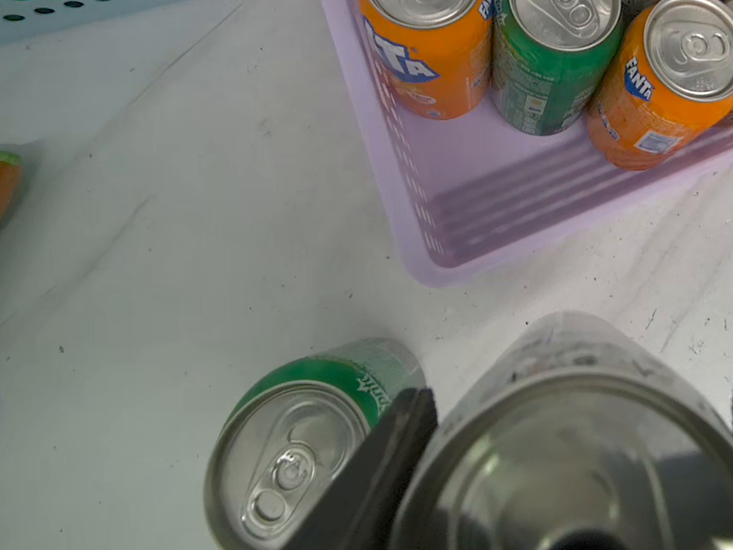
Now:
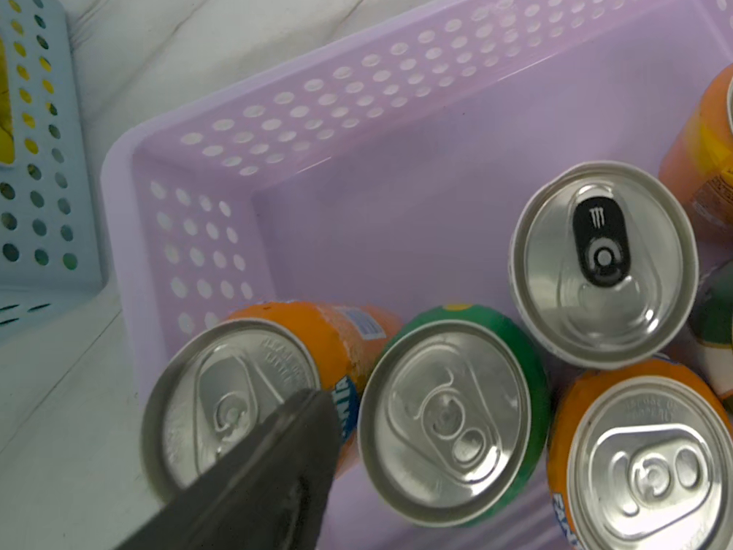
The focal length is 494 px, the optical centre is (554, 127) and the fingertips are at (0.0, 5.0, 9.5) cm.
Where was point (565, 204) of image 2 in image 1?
out of view
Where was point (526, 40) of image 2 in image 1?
out of view
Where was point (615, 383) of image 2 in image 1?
out of view
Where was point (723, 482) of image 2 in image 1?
out of view
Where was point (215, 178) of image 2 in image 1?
out of view
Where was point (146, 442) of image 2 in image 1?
out of view
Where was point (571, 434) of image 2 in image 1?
[643, 22]
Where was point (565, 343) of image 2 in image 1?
out of view
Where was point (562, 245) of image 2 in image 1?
out of view
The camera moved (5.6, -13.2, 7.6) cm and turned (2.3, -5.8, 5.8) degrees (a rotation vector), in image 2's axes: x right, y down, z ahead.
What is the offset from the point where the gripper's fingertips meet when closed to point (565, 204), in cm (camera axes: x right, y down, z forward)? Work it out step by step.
In image 1: out of view, so can't triangulate
Estimated depth ≈ 15.0 cm
Right of the camera = (x - centre x) · depth / focal length = (565 - 554) · 15.0 / 494 = 0.3 cm
Down from the camera = (y - centre y) · depth / focal length = (204 - 127) · 15.0 / 494 = 2.3 cm
Offset = (right, down, depth) - fingertips = (0.3, 2.3, 15.0) - (0.0, 5.0, 9.5) = (0.3, -2.7, 5.5) cm
If I closed now, would that point be between the fingertips? no
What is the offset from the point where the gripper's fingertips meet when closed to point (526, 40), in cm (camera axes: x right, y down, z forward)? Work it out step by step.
In image 1: out of view, so can't triangulate
Estimated depth ≈ 29.1 cm
Right of the camera ≈ -1.6 cm
Down from the camera ≈ -4.8 cm
Offset = (right, down, depth) - fingertips = (-1.6, -4.8, 29.1) - (0.0, 5.0, 9.5) = (-1.6, -9.8, 19.6) cm
If I closed now, would that point be between the fingertips? no
